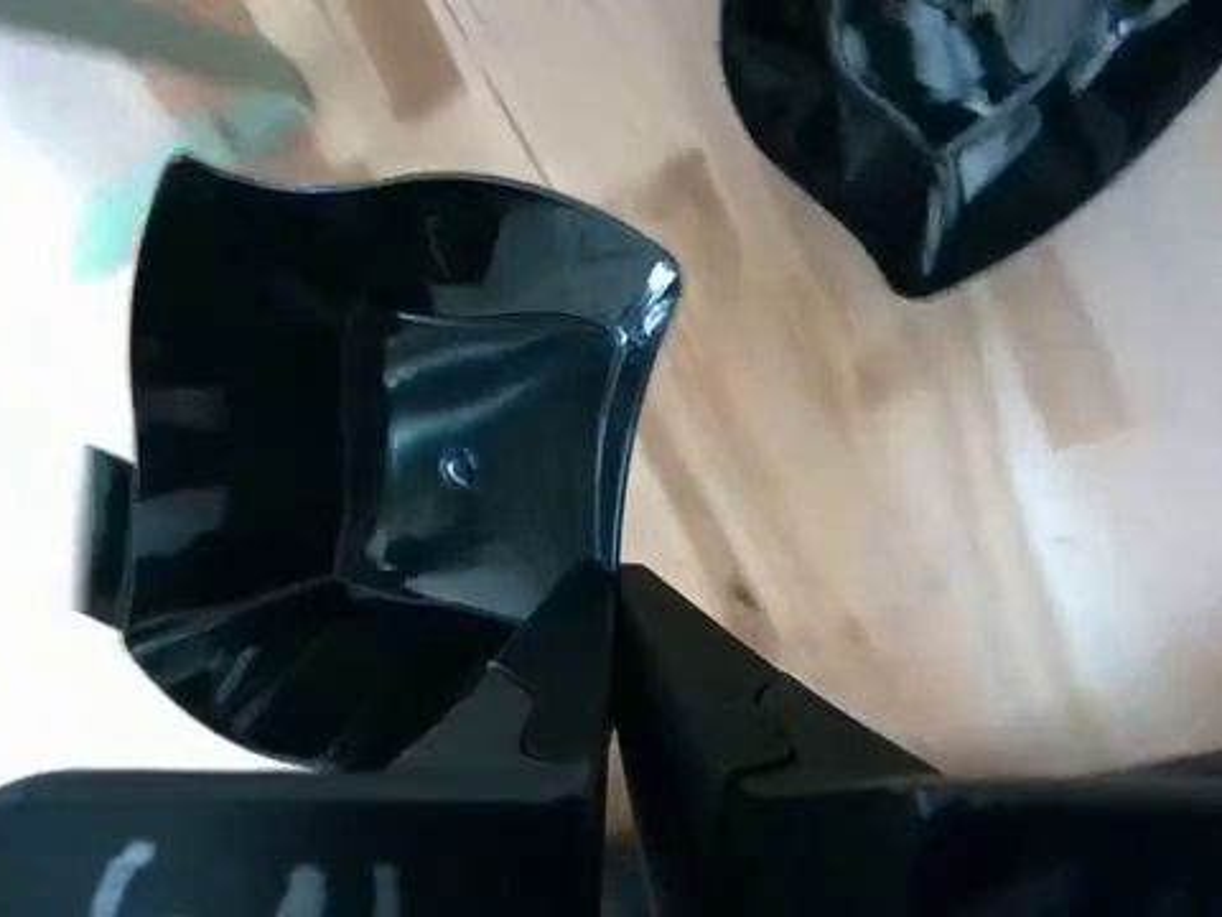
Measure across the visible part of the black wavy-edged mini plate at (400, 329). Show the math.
Physical span: about 7.2 cm
Edge pixels: (134, 421), (620, 511)
Span in the image = sqrt((620 - 134)^2 + (511 - 421)^2) = 494 px
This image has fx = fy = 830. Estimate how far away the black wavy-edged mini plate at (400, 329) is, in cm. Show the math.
Distance = focal length * physical span / span in the image = 830 * 7.2 / 494 = 12.1 cm
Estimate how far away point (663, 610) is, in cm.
9.0
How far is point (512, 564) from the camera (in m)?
0.117
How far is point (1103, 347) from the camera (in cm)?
18.2
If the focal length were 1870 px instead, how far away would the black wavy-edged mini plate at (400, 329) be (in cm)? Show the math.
Distance = focal length * physical span / span in the image = 1870 * 7.2 / 494 = 27.3 cm
